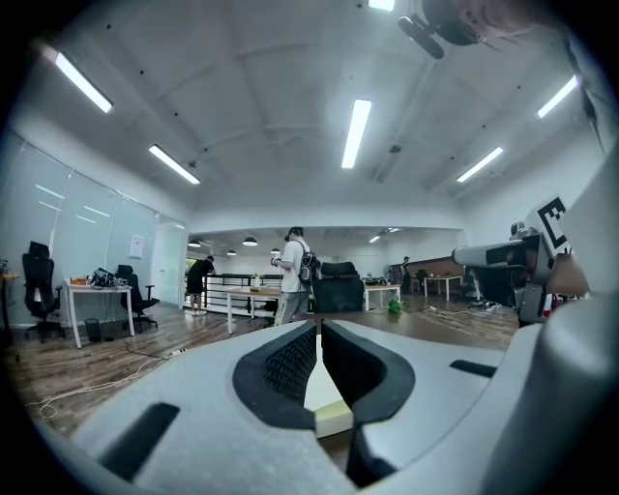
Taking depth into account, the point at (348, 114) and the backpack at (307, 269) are 2.73 metres apart.
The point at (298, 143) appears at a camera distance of 2.76 metres.
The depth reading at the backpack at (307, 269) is 1.66 metres.
